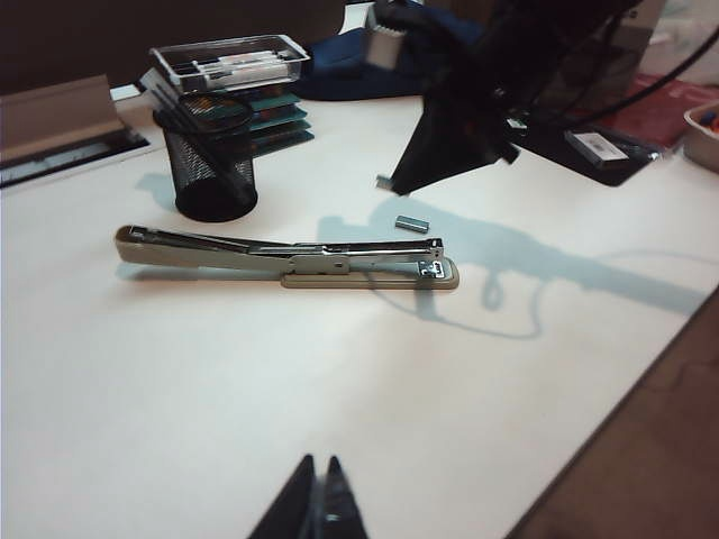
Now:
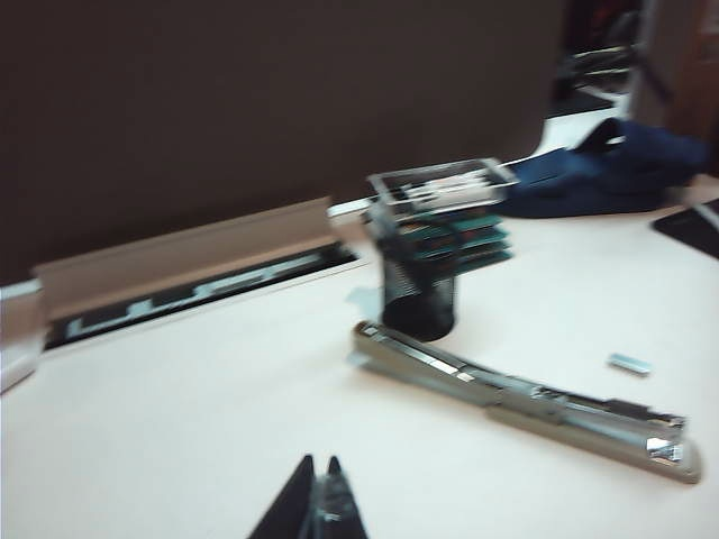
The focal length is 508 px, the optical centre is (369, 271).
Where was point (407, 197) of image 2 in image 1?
[195, 72]
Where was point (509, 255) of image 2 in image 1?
[309, 136]
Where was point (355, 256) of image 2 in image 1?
[145, 142]
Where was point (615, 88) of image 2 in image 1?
out of view
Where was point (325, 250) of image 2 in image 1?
[111, 138]
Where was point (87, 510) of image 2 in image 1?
out of view
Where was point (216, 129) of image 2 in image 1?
out of view
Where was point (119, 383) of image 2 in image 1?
out of view
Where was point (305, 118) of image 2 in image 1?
out of view
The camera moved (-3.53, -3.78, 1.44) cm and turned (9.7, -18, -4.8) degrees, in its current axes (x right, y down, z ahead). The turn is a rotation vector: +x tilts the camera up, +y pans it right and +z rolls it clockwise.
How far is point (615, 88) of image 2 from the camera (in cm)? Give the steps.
Same point in image 1: out of view, so can't triangulate
Depth by eye ≈ 133.3 cm
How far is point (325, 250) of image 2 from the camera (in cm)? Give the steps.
Same point in image 1: (111, 138)
Lens distortion: small
Corrected for the turn = (111, 138) rotated by (-9.7, 18, 4.8) degrees = (301, 223)
Shift in y = 223 − 250 = -27 px
Pixels from centre = 223 − 271 = -48 px
Depth = (focal length × move down − pixels from centre × move ahead) ÷ shift = (508 × (-3.78) − (-48) × 1.44) ÷ (-27) = (-1920.24 − (-69.12)) ÷ (-27) = -1851.12 ÷ (-27) = 68.6 cm
